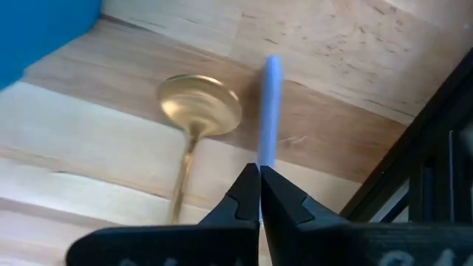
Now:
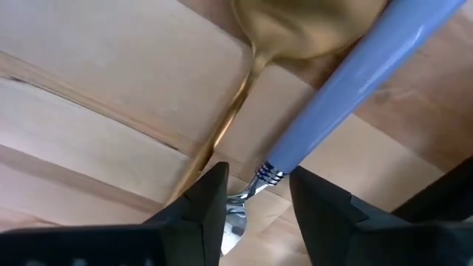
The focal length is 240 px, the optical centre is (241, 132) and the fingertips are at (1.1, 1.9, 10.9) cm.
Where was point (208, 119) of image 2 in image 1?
[174, 175]
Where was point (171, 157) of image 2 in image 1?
[160, 201]
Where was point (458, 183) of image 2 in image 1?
[369, 190]
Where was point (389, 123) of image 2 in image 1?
[300, 158]
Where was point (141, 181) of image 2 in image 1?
[146, 219]
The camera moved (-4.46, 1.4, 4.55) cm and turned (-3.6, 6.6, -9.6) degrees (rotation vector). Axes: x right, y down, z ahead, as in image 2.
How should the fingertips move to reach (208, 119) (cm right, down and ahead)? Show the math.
Same point in image 1: (174, 175)
Lens distortion: small
Without the rotation = (174, 175) rotated by (3.6, -6.6, 9.6) degrees = (139, 147)
Disparity in x = 139 - 208 = -69 px
Pixels from centre = 139 - 241 = -102 px
Depth = (focal length × move right - pixels from centre × move ahead) / disparity = (240 × (-4.46) - (-102) × 4.55) / (-69) = (-1070.4 - (-464.1)) / (-69) = -606.3 / (-69) = 8.8 cm
Right of the camera = (x - centre x) × depth / focal length = (208 - 241) × 8.8 / 240 = -1.2 cm
Down from the camera = (y - centre y) × depth / focal length = (119 - 132) × 8.8 / 240 = -0.5 cm
From the fingertips = (right, down, depth) - fingertips = (-1.2, -0.5, 8.8) - (1.1, 1.9, 10.9) = (-2.3, -2.4, -2.1) cm
Between the fingers? no
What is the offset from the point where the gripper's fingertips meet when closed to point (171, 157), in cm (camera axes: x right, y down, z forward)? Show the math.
Same point in image 1: (160, 201)
Lens distortion: small
Without the rotation = (160, 201) rotated by (3.6, -6.6, 9.6) degrees = (120, 171)
Disparity in x = 120 - 171 = -51 px
Pixels from centre = 120 - 241 = -121 px
Depth = (focal length × move right - pixels from centre × move ahead) / disparity = (240 × (-4.46) - (-121) × 4.55) / (-51) = (-1070.4 - (-550.55)) / (-51) = -519.85 / (-51) = 10.2 cm
Right of the camera = (x - centre x) × depth / focal length = (171 - 241) × 10.2 / 240 = -3.0 cm
Down from the camera = (y - centre y) × depth / focal length = (157 - 132) × 10.2 / 240 = 1.1 cm
From the fingertips = (right, down, depth) - fingertips = (-3.0, 1.1, 10.2) - (1.1, 1.9, 10.9) = (-4.1, -0.8, -0.7) cm
Between the fingers? maybe
